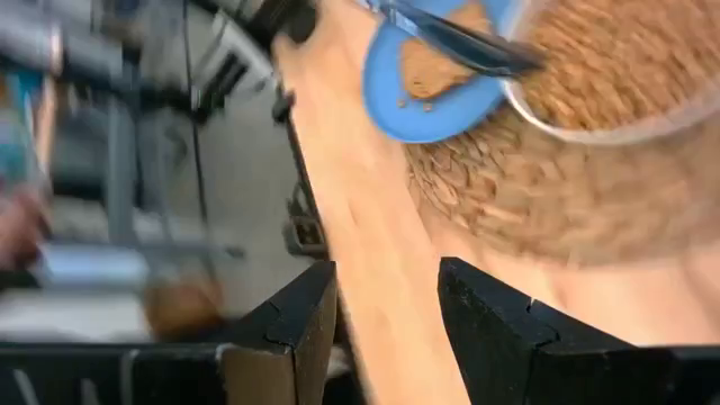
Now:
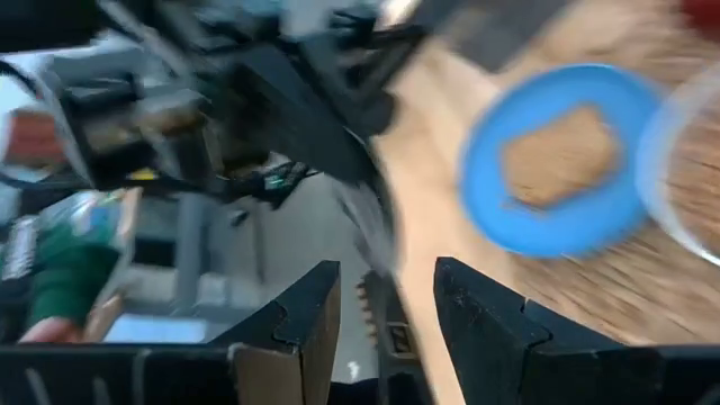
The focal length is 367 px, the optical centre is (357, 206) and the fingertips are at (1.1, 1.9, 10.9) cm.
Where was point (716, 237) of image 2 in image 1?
[550, 113]
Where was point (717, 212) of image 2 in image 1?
[553, 88]
